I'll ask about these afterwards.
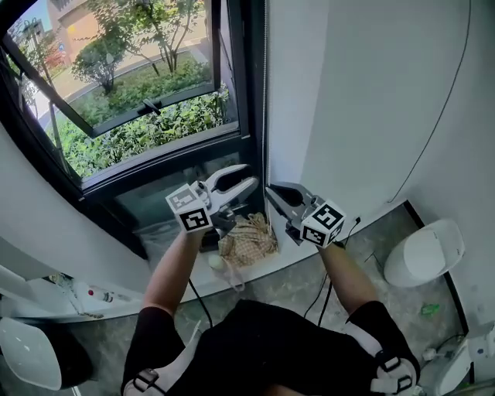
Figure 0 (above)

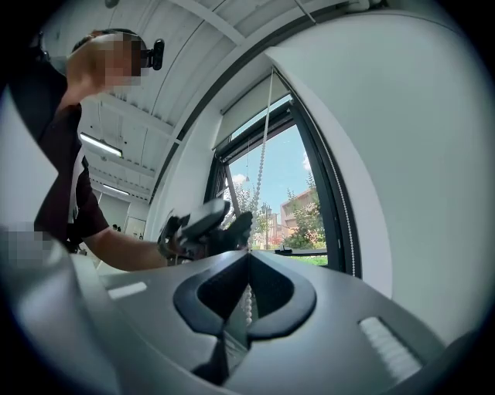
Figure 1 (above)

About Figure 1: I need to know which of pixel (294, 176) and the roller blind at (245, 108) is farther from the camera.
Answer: The more distant is the roller blind at (245, 108).
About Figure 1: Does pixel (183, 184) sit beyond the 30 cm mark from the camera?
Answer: Yes
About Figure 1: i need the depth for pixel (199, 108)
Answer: Pixel (199, 108) sits about 120.6 cm away.
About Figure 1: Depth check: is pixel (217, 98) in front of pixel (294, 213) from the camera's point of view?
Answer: No
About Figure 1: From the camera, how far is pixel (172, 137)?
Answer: I'd estimate 148.7 cm.
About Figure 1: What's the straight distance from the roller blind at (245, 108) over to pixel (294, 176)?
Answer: Roughly 64.2 cm in a straight line.
